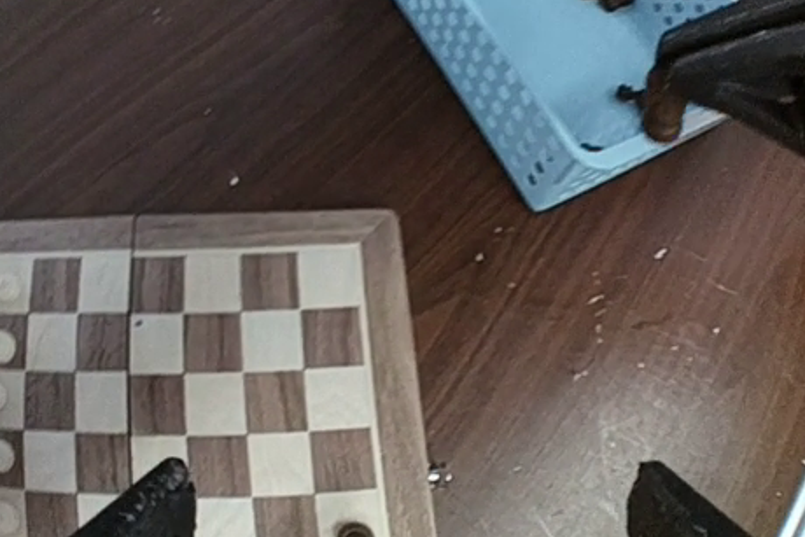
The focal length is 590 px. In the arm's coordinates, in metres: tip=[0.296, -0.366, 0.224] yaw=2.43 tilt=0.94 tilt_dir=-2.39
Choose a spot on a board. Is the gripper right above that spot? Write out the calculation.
Board: at (230, 343)
Where the gripper would land: (354, 494)
Error right in the image ≈ -0.064 m
Error up in the image ≈ 0.069 m
Image right, in the arm's axes = (cos(yaw), sin(yaw)) = (cos(2.43), sin(2.43)) = (-0.757, 0.653)
Image up, in the arm's axes = (-sin(yaw), cos(yaw)) = (-0.653, -0.757)
Move = error right × image right + error up × image up = -0.064 × (-0.757, 0.653) + 0.069 × (-0.653, -0.757) = (0.003, -0.094) m
Target = tip + move = (0.296, -0.366) + (0.003, -0.094) = (0.299, -0.460) m
Distance to move = √(0.003² + (-0.094)²) = 0.094 m
Lined up (within 0.02 m)? 0.094 ≥ 0.02, so no
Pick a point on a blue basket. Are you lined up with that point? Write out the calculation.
Blue basket: at (468, 14)
Where the gripper would land: (354, 494)
Error right in the image ≈ 0.049 m
Error up in the image ≈ 0.251 m
Image right, in the arm's axes = (cos(yaw), sin(yaw)) = (cos(2.43), sin(2.43)) = (-0.757, 0.653)
Image up, in the arm's axes = (-sin(yaw), cos(yaw)) = (-0.653, -0.757)
Move = error right × image right + error up × image up = 0.049 × (-0.757, 0.653) + 0.251 × (-0.653, -0.757) = (-0.201, -0.158) m
Target = tip + move = (0.296, -0.366) + (-0.201, -0.158) = (0.095, -0.524) m
Distance to move = √((-0.201)² + (-0.158)²) = 0.256 m
Lined up (within 0.02 m)? 0.256 ≥ 0.02, so no
